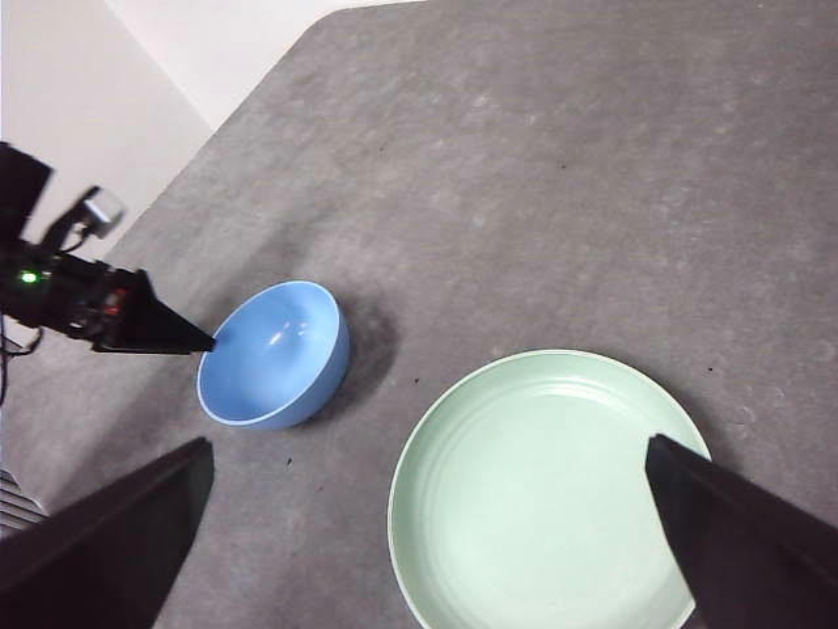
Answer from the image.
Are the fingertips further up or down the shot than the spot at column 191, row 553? Up.
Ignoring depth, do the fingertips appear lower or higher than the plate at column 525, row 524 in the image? Higher.
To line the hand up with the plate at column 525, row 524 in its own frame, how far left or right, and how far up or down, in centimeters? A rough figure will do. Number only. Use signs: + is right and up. [6, -18]
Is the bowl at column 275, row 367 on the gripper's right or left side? left
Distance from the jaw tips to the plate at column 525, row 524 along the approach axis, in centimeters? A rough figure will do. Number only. 19
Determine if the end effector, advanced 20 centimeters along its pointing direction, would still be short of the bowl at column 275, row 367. Yep.
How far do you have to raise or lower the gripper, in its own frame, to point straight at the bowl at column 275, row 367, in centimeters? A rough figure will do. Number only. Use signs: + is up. -16
